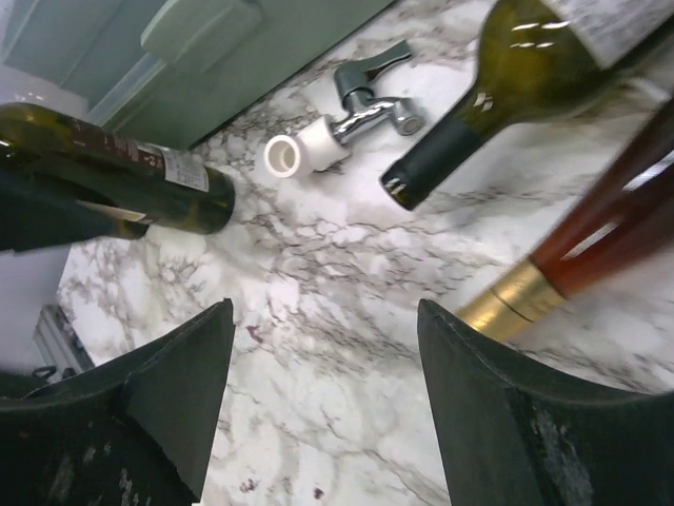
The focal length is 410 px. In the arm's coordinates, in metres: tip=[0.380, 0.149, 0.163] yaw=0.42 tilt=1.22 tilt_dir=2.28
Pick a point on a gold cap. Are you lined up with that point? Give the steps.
Gold cap: at (522, 295)
Going straight down, the gripper lands at: (474, 331)
Gap right in the picture ≈ 0.043 m
Gap up in the picture ≈ 0.014 m
Picture right, in the arm's axes = (cos(yaw), sin(yaw)) = (cos(0.42), sin(0.42)) = (0.913, 0.408)
Picture up, in the arm's axes = (-sin(yaw), cos(yaw)) = (-0.408, 0.913)
Move = gap right * picture right + gap up * picture up = 0.043 * (0.913, 0.408) + 0.014 * (-0.408, 0.913) = (0.034, 0.030) m
Target = tip + move = (0.380, 0.149) + (0.034, 0.030) = (0.414, 0.179) m
Distance to move = sqrt(0.034^2 + 0.030^2) = 0.045 m
Lined up (within 0.02 m)? 0.045 >= 0.02, so no
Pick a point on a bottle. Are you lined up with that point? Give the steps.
Bottle: at (551, 55)
Going straight down, the gripper lands at: (474, 331)
Gap right in the picture ≈ 0.076 m
Gap up in the picture ≈ 0.118 m
Picture right, in the arm's axes = (cos(yaw), sin(yaw)) = (cos(0.42), sin(0.42)) = (0.913, 0.408)
Picture up, in the arm's axes = (-sin(yaw), cos(yaw)) = (-0.408, 0.913)
Move = gap right * picture right + gap up * picture up = 0.076 * (0.913, 0.408) + 0.118 * (-0.408, 0.913) = (0.021, 0.139) m
Target = tip + move = (0.380, 0.149) + (0.021, 0.139) = (0.401, 0.288) m
Distance to move = sqrt(0.021^2 + 0.139^2) = 0.141 m
Lined up (within 0.02 m)? 0.141 >= 0.02, so no
